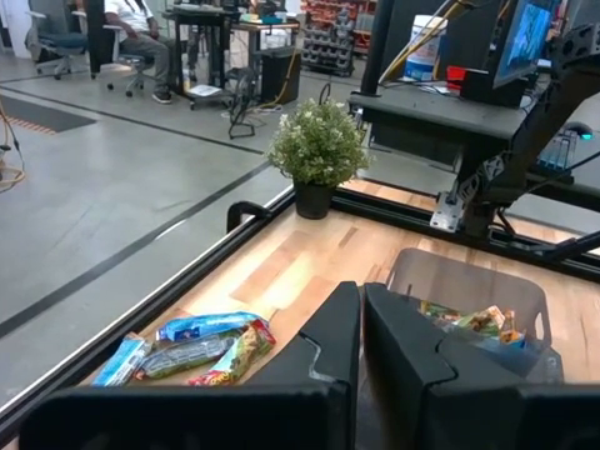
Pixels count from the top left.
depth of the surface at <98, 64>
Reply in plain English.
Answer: The depth is 415 cm.
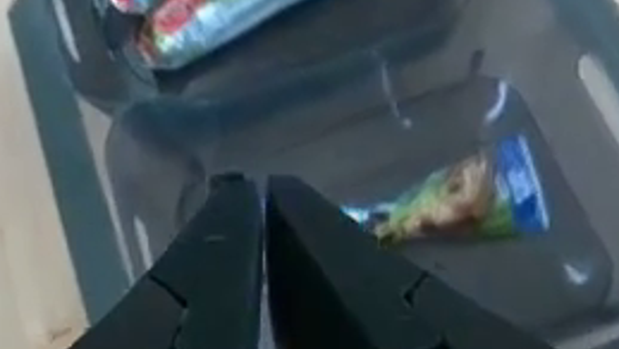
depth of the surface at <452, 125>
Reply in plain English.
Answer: The depth is 38 cm.
